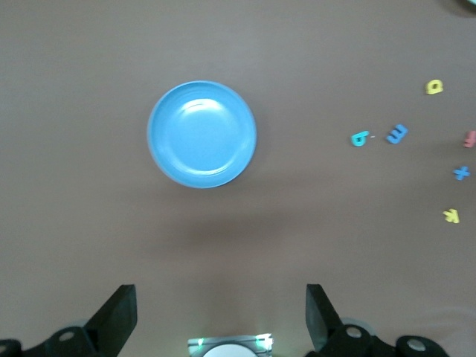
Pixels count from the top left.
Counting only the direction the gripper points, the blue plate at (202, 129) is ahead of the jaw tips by forty centimetres.
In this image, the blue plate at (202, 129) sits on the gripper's left.
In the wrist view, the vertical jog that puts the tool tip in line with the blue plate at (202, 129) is thirteen centimetres up.
